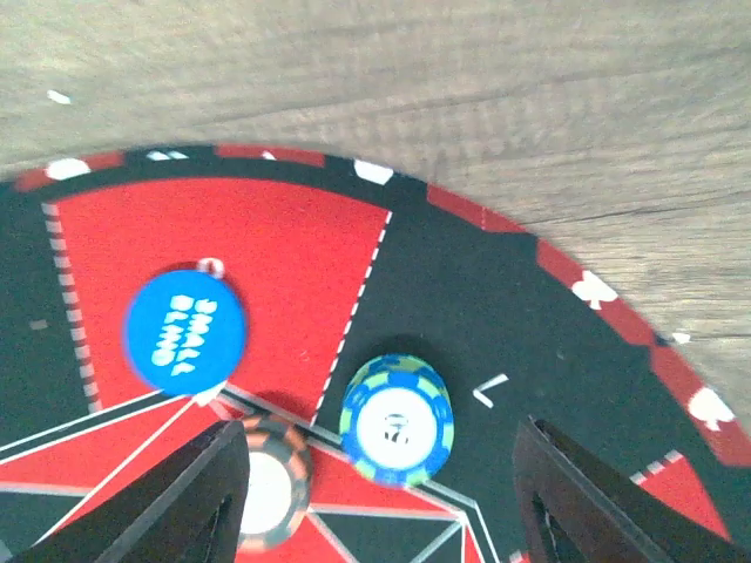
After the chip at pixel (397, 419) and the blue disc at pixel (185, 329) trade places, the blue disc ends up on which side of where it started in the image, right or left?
right
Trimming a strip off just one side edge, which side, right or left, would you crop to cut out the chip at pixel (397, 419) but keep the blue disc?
right
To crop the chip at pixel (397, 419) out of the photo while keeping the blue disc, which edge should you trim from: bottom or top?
bottom
